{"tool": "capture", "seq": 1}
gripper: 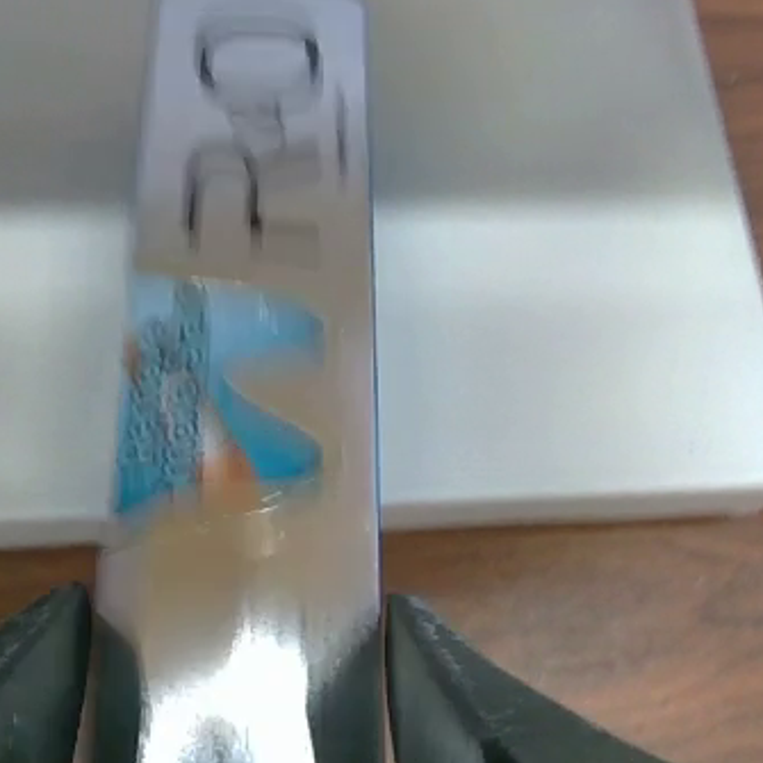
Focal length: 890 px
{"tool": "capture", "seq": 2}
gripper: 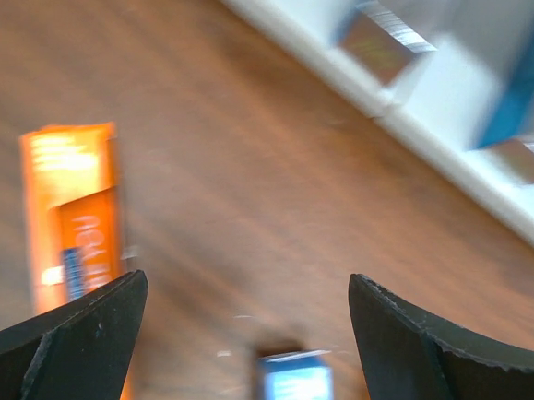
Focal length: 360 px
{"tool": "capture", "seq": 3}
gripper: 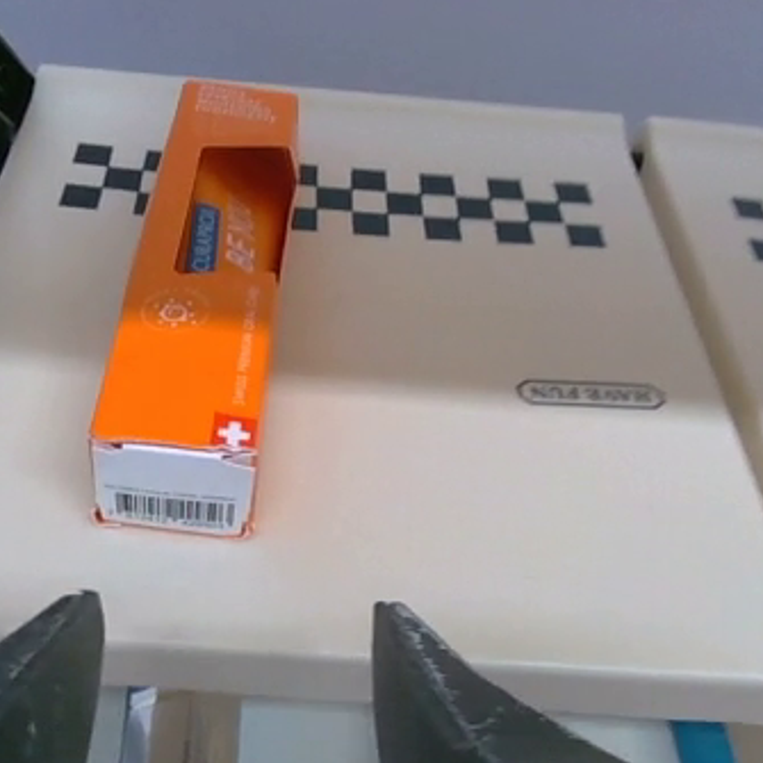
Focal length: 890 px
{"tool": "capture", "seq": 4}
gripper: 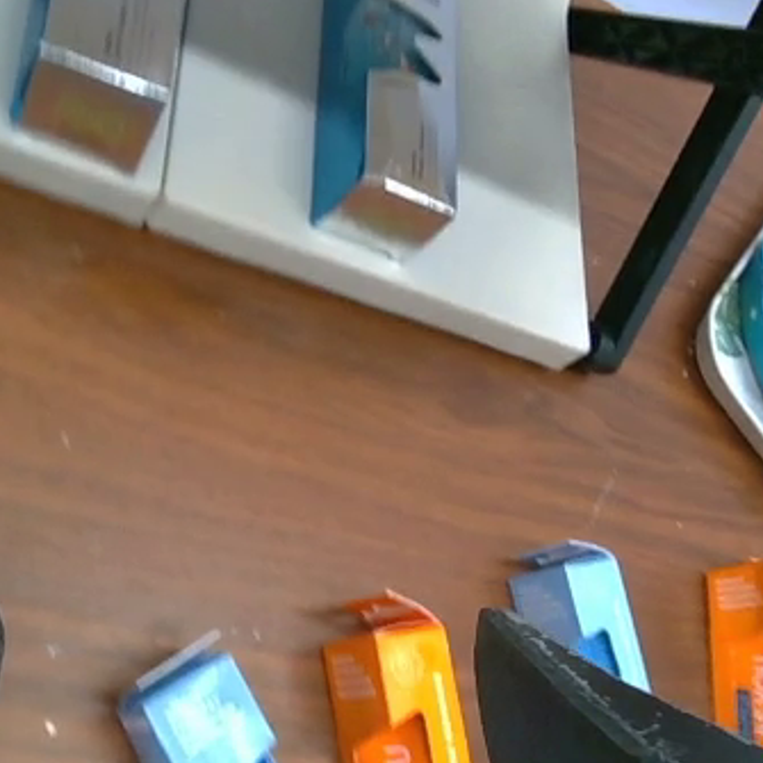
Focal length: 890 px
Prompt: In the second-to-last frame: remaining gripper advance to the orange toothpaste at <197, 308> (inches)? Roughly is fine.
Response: 4

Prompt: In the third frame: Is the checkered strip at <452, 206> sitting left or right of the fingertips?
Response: right

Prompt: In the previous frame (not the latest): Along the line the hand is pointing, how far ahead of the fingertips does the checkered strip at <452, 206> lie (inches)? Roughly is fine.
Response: 8

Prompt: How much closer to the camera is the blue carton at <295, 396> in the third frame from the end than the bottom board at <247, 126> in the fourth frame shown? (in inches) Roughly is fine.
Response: 7

